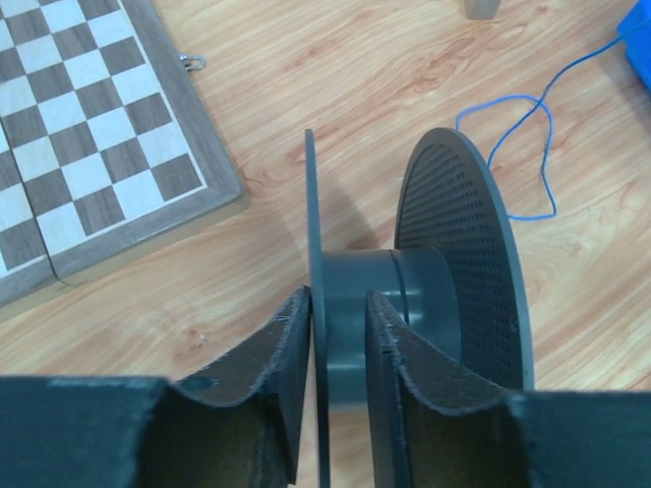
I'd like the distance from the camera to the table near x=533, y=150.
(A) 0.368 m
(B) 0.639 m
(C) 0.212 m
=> (A) 0.368 m
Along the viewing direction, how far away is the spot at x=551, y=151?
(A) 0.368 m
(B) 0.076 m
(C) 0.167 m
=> (A) 0.368 m
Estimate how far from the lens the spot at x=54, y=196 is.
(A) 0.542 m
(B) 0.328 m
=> (B) 0.328 m
